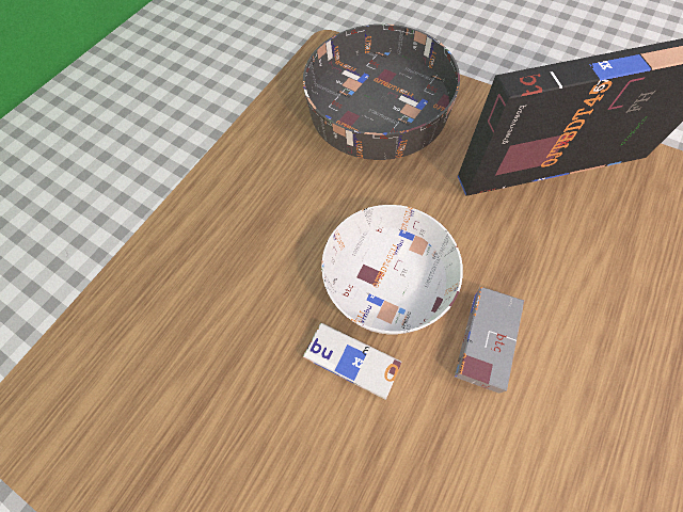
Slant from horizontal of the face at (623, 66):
0 deg
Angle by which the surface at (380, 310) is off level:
0 deg
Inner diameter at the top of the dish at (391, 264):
0.09m
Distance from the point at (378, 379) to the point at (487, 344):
0.07m
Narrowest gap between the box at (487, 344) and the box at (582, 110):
0.08m
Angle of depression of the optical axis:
65 deg
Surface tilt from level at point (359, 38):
86 deg
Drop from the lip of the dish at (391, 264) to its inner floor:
0.02m
